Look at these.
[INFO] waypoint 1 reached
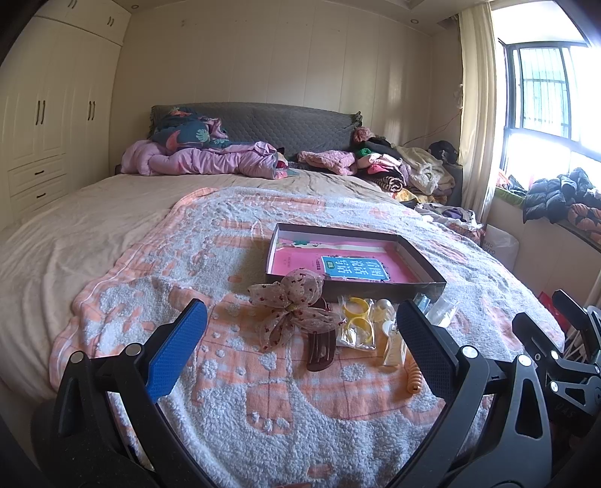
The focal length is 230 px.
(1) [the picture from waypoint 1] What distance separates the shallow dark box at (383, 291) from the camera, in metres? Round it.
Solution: about 0.3 m
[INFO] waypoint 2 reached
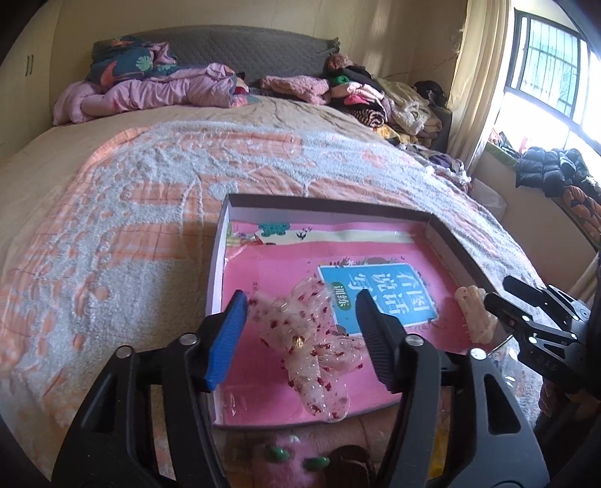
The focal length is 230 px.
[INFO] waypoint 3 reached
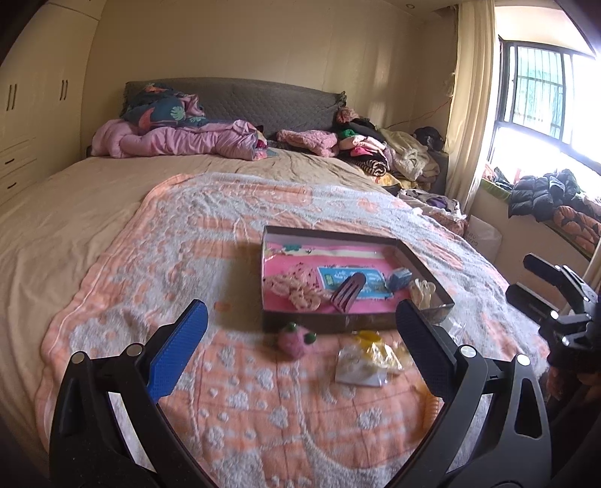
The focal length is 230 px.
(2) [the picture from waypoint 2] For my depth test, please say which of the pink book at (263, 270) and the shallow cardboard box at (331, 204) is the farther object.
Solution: the shallow cardboard box
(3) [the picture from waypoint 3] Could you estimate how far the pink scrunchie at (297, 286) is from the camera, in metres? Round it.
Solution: about 0.3 m
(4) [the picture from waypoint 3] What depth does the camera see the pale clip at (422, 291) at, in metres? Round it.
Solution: about 0.3 m
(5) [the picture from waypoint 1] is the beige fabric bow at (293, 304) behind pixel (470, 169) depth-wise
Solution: no
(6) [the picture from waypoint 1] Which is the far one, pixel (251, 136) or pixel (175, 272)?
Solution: pixel (251, 136)
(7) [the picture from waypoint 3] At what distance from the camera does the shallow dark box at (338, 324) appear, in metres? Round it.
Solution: about 0.3 m
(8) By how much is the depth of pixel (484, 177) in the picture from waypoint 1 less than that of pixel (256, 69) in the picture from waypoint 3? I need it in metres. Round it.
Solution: 0.4 m
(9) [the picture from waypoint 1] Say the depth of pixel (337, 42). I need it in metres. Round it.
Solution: about 1.9 m
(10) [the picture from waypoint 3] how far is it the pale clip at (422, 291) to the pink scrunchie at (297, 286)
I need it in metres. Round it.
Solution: about 0.2 m
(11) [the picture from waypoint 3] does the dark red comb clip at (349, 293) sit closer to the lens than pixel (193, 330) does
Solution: no
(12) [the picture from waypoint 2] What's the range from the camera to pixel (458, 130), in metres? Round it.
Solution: about 1.4 m
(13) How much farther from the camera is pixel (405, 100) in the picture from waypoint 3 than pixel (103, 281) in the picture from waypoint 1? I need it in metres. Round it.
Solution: 1.9 m
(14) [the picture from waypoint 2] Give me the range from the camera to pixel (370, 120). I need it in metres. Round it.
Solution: about 1.4 m
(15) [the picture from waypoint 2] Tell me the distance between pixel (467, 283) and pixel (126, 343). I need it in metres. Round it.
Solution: about 0.4 m
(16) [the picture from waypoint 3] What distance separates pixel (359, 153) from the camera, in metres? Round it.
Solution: about 1.7 m
